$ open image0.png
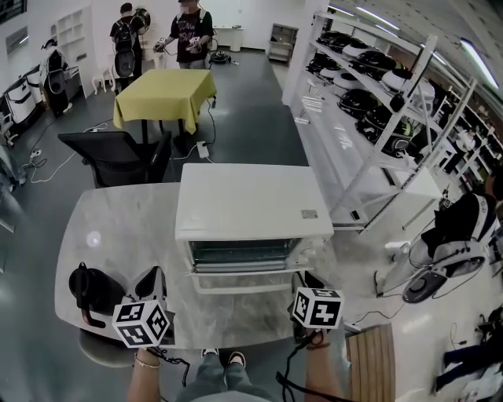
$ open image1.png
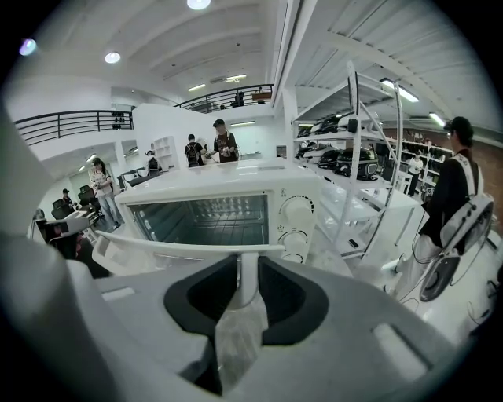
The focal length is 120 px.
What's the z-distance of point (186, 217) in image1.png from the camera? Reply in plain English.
Close to 1.5 feet.

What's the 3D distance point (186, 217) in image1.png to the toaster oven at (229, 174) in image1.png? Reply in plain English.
Straight line: 1.2 feet.

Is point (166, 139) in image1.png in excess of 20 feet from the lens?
No

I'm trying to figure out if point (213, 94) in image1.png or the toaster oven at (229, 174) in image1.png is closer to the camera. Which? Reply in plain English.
The toaster oven at (229, 174) in image1.png is closest.

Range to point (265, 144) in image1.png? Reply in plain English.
Close to 16.9 feet.

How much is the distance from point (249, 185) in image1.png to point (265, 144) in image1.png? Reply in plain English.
Best guess: 18.5 feet.

